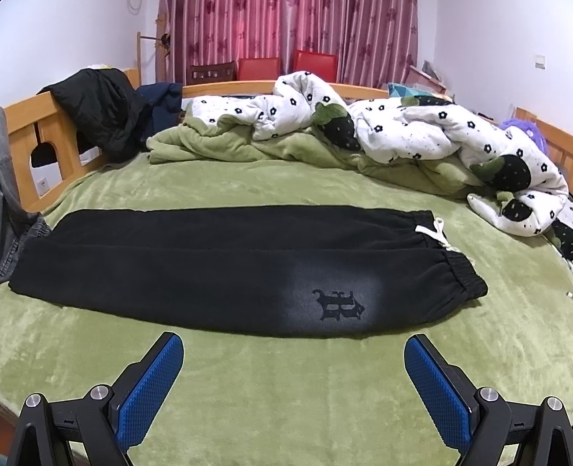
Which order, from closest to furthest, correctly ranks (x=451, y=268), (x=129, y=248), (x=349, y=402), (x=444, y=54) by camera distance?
1. (x=349, y=402)
2. (x=451, y=268)
3. (x=129, y=248)
4. (x=444, y=54)

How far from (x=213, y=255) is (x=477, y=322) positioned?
17.72 inches

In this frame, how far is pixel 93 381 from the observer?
0.247 m

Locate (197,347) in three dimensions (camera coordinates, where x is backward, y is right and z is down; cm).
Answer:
(-31.3, -11.6, 14.4)

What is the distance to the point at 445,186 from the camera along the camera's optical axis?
2.342 ft

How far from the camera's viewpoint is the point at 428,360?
8.5cm

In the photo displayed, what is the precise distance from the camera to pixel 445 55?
173.7cm

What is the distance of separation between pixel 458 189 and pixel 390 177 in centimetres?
22.1

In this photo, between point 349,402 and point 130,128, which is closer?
point 349,402

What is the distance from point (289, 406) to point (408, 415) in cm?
14.0

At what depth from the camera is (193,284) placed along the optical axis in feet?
1.262

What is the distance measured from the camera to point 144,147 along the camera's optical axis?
3.301ft

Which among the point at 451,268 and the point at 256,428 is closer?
the point at 256,428

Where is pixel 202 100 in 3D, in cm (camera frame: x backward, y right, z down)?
(-100.3, -34.9, -55.7)

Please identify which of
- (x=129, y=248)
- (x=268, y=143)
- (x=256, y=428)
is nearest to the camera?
(x=256, y=428)

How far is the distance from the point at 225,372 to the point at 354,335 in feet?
0.576

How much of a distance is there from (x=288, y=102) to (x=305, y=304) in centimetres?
68.0

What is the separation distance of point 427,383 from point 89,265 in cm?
53.7

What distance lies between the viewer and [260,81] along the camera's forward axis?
3.357ft

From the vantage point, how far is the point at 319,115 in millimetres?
807

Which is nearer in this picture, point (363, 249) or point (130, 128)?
point (363, 249)

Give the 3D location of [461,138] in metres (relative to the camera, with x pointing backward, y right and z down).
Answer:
(-0.619, 0.486, -0.279)

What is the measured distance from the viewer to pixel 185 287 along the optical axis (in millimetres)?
380
